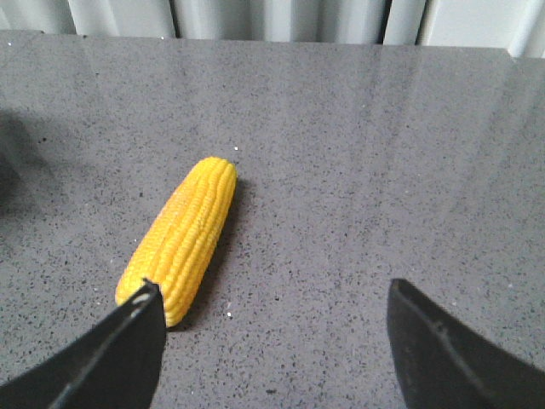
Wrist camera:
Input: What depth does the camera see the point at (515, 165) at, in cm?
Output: 42.2 cm.
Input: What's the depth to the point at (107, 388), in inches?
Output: 3.2 in.
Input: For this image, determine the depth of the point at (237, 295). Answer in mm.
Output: 318 mm.
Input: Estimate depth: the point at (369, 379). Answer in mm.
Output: 274 mm.
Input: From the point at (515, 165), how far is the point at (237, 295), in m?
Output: 0.309 m.
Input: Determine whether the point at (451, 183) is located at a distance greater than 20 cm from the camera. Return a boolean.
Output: True
